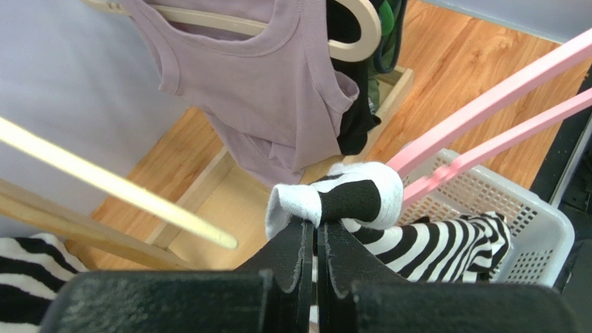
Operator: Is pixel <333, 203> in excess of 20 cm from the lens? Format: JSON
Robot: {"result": false}
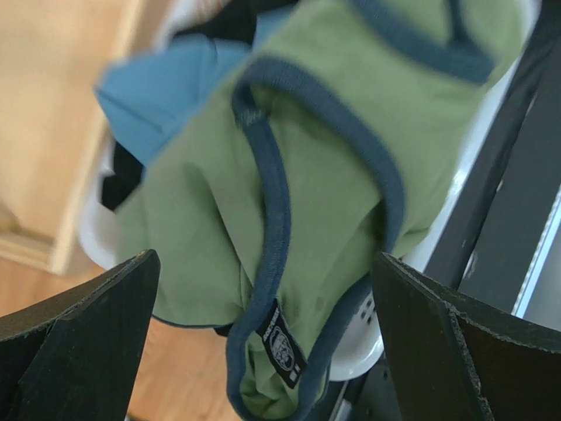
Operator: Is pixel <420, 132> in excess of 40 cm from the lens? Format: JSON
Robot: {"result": false}
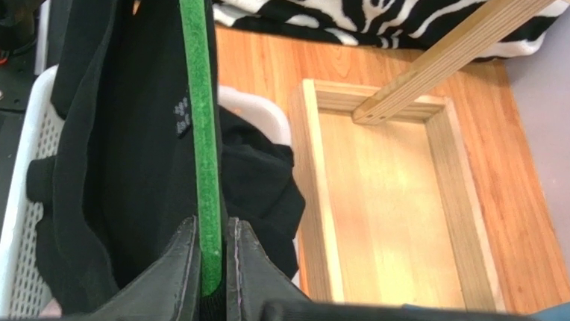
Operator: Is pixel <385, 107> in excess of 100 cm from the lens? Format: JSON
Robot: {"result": false}
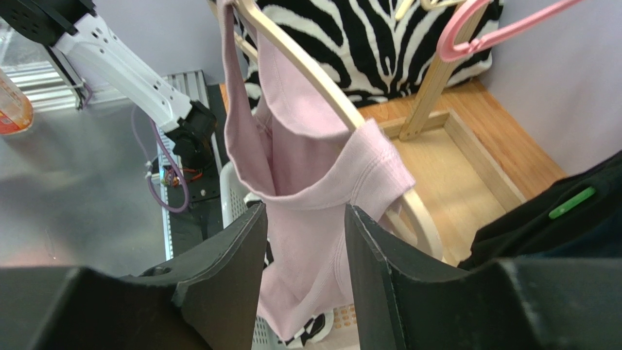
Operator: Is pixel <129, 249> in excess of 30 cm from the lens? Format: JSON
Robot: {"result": true}
